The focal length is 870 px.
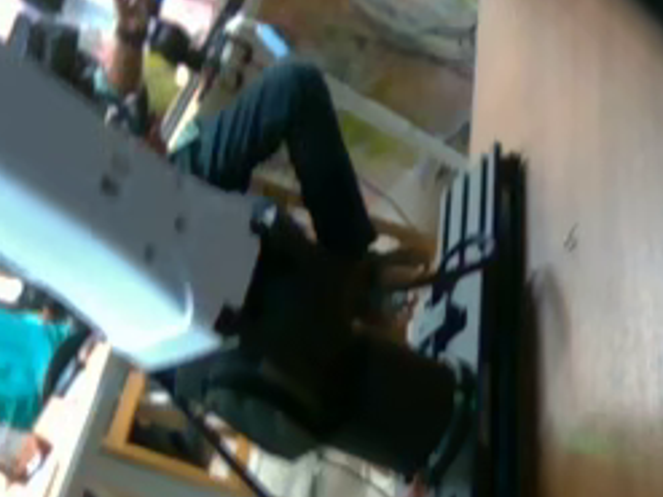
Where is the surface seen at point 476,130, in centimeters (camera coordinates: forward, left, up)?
(66.2, -11.2, 9.0)

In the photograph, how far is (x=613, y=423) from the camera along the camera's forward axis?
0.36 m

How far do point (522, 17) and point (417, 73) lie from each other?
2066 millimetres

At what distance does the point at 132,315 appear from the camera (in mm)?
354

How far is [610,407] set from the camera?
1.216 feet

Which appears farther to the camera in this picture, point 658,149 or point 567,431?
point 658,149

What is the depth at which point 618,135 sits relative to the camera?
18.45 inches

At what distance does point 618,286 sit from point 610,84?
151 millimetres

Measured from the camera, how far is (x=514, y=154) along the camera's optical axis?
580 millimetres

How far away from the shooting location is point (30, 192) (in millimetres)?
315

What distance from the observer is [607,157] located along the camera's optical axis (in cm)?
46.8

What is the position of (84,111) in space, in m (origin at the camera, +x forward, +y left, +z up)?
(0.335, 0.084, 0.048)

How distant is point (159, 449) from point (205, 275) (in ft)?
4.95

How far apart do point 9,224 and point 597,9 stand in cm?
39.7

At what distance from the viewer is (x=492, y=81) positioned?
2.214 feet

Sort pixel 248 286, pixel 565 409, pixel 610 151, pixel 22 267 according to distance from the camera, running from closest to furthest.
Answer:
pixel 22 267
pixel 248 286
pixel 565 409
pixel 610 151

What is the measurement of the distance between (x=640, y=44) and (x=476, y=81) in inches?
8.82

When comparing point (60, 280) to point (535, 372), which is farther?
point (535, 372)

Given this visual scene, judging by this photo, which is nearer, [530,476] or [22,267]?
[22,267]

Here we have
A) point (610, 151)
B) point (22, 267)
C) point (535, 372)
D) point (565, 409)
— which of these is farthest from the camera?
point (610, 151)

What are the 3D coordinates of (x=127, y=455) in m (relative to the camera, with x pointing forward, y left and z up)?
(1.738, 0.372, -0.393)

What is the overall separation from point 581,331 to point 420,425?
0.09m

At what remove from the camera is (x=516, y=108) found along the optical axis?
60.8 cm
